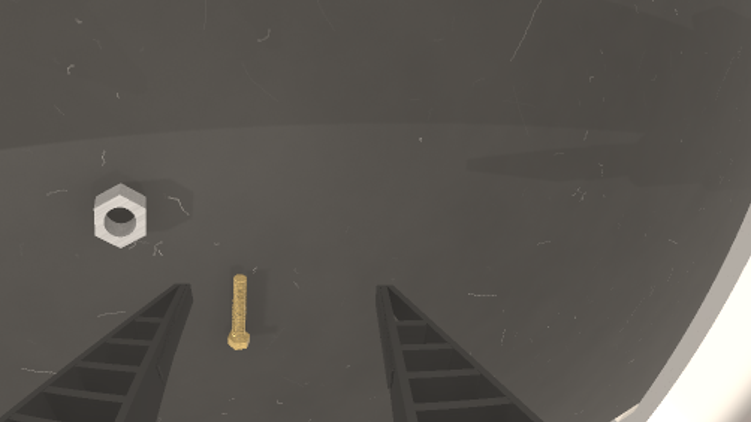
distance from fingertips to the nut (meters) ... 0.086
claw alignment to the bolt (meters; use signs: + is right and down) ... -0.027, +0.054
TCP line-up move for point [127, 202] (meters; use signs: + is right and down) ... -0.059, -0.003
